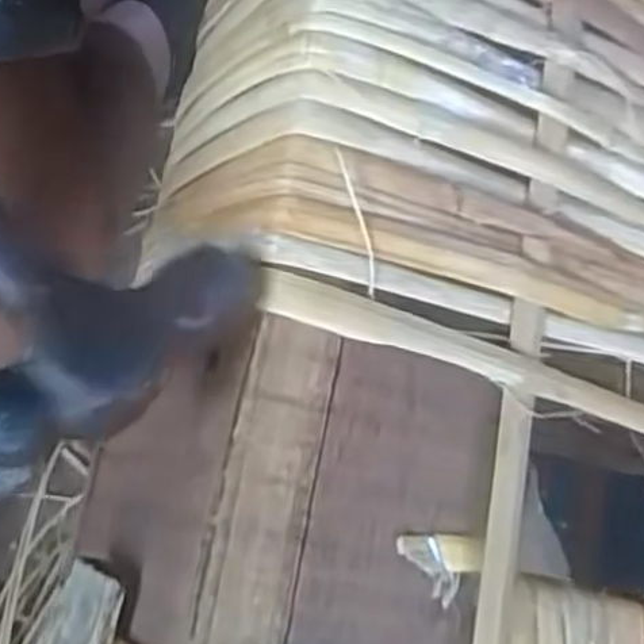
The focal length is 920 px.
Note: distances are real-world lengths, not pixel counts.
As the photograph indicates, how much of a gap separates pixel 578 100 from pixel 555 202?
0.03 m

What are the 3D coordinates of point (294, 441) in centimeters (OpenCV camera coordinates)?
(-0.6, 2.1, 16.6)

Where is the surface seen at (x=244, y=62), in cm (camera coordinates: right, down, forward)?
(-1.7, -5.6, 19.2)

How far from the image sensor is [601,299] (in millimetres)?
204

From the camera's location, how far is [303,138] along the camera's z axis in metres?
0.17

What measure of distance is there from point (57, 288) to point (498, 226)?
0.295 feet

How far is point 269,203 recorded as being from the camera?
169mm

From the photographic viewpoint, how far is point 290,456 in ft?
0.54

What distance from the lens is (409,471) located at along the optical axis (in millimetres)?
179

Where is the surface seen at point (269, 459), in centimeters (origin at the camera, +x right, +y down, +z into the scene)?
(-1.0, 2.4, 16.3)

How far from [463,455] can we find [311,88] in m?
0.08

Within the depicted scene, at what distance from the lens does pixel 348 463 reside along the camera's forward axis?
17.3 cm

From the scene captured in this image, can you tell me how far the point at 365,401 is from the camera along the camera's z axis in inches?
6.92

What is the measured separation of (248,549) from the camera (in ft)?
0.52

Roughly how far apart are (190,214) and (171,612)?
0.08 meters

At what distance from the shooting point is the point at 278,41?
0.592 feet

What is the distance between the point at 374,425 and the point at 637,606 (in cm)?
7.5
